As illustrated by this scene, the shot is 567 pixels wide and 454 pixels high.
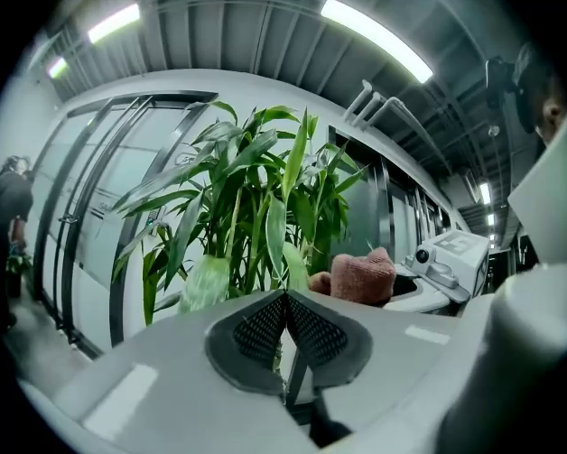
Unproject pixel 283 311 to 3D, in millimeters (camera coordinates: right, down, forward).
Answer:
(0, 68, 99)

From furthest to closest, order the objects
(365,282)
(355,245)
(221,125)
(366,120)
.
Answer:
(366,120) → (355,245) → (221,125) → (365,282)

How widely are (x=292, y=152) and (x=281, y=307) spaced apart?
0.803 feet

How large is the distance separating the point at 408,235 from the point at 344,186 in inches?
57.99

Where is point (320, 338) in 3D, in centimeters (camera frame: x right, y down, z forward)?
(2.2, 6.7, 6.7)

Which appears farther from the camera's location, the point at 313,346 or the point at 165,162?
the point at 165,162

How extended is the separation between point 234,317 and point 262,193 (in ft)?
0.869

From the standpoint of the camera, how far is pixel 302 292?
97 mm

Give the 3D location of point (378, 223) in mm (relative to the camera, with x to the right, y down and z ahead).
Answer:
(891, -32, 1121)

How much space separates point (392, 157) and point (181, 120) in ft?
7.720

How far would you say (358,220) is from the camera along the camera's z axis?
3.487ft

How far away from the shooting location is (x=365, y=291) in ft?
0.251

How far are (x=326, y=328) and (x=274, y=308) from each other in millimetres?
41

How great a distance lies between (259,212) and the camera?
285 mm

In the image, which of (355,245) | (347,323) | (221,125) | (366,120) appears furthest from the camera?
(366,120)

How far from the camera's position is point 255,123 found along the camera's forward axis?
284 millimetres

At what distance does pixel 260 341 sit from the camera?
7.2 centimetres

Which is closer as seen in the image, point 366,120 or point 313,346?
point 313,346

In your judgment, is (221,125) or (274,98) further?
(274,98)

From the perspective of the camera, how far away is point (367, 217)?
43.46 inches

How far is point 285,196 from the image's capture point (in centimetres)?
27.1

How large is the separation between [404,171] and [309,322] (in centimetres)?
208.3

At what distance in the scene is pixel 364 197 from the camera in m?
1.156
